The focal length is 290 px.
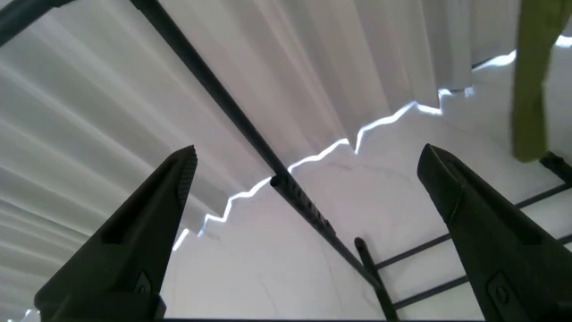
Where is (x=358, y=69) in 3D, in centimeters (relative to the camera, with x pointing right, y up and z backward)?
(32.7, 39.1, -124.6)

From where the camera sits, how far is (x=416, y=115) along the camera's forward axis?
4.581 ft

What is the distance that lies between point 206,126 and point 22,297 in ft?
5.218

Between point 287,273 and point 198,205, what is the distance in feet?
1.939

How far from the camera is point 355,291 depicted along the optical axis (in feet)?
3.446

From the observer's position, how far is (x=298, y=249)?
1253 millimetres

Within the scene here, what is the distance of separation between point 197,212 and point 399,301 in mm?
1039

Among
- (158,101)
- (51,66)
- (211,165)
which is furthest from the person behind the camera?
(211,165)

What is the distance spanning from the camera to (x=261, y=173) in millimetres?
1510

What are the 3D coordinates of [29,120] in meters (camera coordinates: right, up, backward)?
(-0.881, 0.141, -1.013)

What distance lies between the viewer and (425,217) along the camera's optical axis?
108.8 cm

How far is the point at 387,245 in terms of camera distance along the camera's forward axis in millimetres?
1093

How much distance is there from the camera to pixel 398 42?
119.2 cm

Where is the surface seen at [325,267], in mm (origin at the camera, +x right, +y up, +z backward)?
(172, -424, -1151)

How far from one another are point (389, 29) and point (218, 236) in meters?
1.235

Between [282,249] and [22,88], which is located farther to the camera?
[282,249]

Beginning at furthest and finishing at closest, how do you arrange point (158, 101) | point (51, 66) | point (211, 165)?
point (211, 165)
point (158, 101)
point (51, 66)

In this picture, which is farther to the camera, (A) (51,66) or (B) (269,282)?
(B) (269,282)

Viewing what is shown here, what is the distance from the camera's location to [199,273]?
1.427m

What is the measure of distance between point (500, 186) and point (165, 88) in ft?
4.183

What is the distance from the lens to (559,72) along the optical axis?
1.202m

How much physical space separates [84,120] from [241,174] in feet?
2.351
